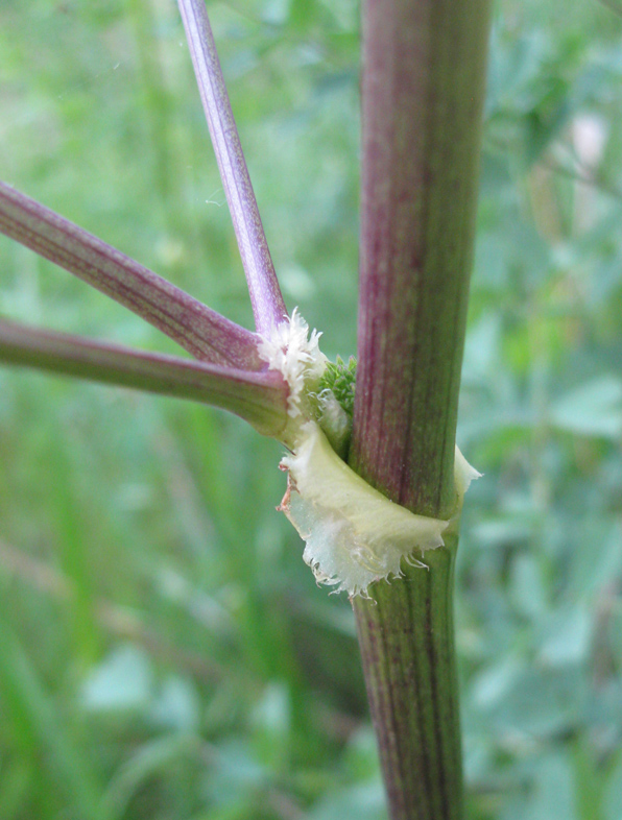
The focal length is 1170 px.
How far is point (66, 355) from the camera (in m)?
0.067
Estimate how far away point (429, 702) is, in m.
0.086
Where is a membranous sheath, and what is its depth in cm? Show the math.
Pixel: (337, 491)
Endpoints: (274, 339), (387, 579)
Apparent size = sqrt((387 - 274)^2 + (579 - 339)^2) = 265 px
Actual size: about 1.8 cm
Distance from the camera = focal length * actual size / apparent size = 1170 * 1.8 / 265 = 7.9 cm
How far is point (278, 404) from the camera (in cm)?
7.8
